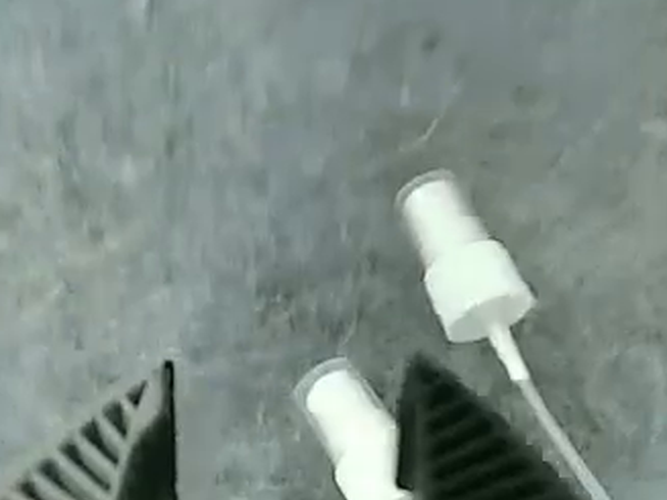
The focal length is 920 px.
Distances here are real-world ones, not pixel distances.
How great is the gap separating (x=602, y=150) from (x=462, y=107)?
1.75 inches

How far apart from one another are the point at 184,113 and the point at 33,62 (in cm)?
4.8

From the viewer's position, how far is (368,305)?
262 mm

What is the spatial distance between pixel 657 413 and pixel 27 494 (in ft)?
0.656

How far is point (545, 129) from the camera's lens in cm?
28.7

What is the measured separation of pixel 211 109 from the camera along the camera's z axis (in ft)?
0.909

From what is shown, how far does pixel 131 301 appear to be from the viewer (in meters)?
0.252

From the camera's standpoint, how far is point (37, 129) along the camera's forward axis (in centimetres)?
26.8

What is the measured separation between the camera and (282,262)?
263mm

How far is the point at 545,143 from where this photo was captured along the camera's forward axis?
0.286 m

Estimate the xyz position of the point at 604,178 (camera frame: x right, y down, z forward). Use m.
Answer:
(0.081, -0.021, 0.284)

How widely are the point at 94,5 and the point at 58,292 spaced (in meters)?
0.094

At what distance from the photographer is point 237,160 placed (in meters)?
0.272

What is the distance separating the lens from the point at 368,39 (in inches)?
11.46

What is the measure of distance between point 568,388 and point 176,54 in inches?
5.98

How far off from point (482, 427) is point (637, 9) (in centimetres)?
22.6

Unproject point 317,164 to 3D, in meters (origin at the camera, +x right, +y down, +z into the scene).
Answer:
(-0.005, -0.025, 0.275)

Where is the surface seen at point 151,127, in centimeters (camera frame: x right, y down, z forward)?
(-5.4, -3.6, 27.3)
